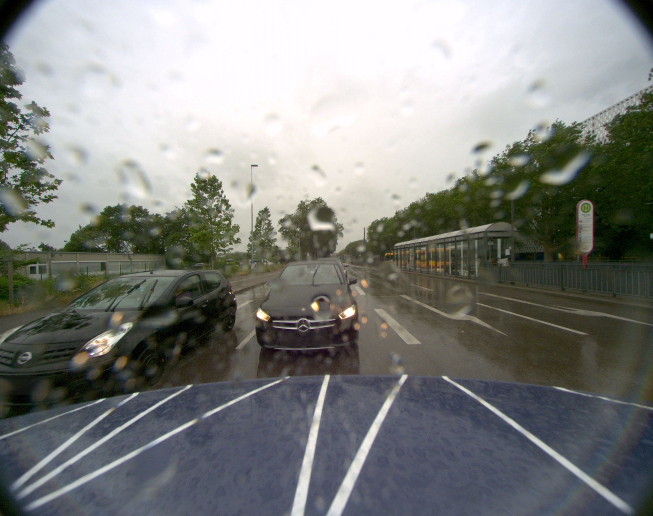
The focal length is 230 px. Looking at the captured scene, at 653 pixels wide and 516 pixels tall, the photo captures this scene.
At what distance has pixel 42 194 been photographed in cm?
772

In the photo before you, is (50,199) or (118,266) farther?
(118,266)

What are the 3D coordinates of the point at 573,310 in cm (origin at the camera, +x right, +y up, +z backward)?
(830, -169, -774)

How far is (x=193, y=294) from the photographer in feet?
13.8

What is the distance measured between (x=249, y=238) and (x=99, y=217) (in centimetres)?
4937

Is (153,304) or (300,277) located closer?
(153,304)

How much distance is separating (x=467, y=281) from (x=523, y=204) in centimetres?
2887

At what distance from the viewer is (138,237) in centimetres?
5515

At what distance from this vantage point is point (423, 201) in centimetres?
6474

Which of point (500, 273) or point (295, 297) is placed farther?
point (500, 273)

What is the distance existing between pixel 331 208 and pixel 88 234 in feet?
192

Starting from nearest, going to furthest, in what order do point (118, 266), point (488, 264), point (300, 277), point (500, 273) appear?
point (300, 277) → point (500, 273) → point (488, 264) → point (118, 266)

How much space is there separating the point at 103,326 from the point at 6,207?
837cm

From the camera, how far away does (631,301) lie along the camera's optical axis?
6.52 meters

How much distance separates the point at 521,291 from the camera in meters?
9.19

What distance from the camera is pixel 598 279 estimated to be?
23.1ft

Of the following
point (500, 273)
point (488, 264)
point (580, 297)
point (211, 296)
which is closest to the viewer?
point (211, 296)

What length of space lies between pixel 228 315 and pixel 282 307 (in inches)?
71.4

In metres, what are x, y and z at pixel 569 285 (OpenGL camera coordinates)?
(8.37, -0.86, -7.94)

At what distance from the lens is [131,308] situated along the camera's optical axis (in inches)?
166

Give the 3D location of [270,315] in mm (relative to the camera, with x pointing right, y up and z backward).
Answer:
(-940, -902, -3754)

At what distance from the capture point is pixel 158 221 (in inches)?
2242

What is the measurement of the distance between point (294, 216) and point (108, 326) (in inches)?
2591
